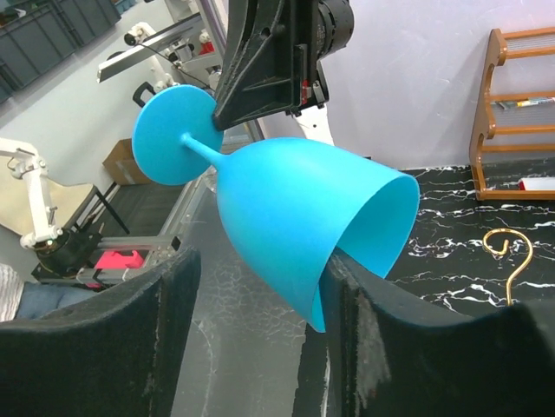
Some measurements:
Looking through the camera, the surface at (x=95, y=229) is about 239 cm away.
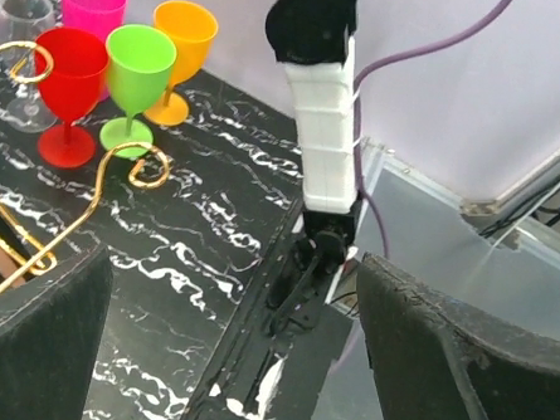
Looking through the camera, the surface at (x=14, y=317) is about 9 cm away.
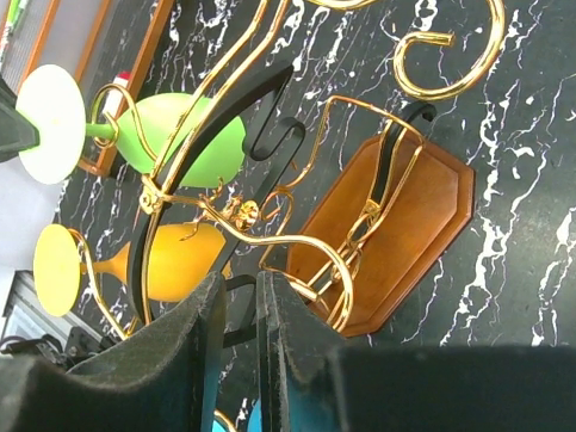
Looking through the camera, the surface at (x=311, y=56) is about 57 cm away.
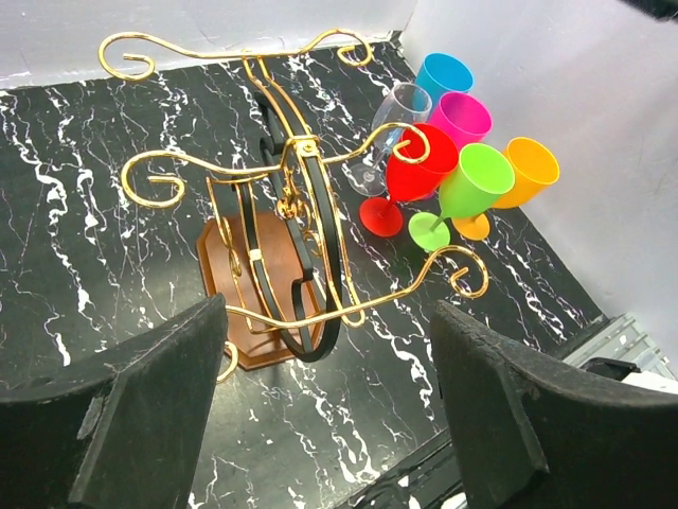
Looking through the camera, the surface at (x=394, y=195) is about 59 cm away.
